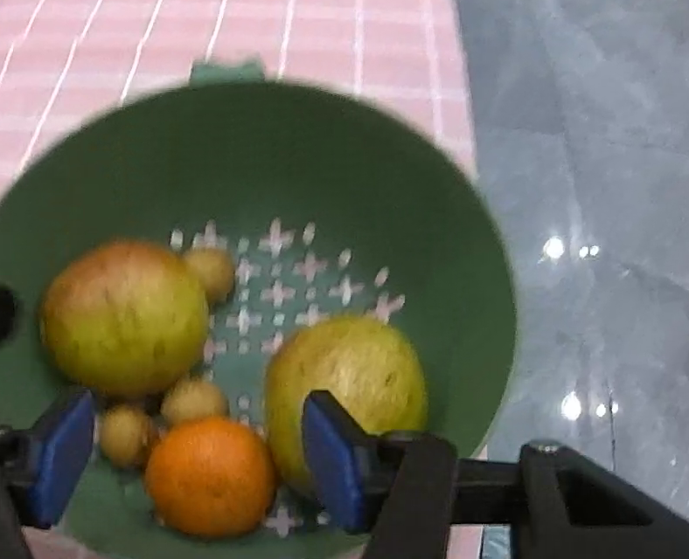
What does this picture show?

A robot gripper is reaching over a container holding several pieces of fruit, set on a cloth beside a shiny grey surface.

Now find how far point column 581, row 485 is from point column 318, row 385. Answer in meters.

~0.14 m

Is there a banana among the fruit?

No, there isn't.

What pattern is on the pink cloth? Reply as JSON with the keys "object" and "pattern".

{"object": "pink cloth", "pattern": "checked with white lines"}

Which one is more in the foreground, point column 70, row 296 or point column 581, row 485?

Point column 581, row 485

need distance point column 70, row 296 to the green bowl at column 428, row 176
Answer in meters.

~0.15 m

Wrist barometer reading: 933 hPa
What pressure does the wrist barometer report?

933 hPa

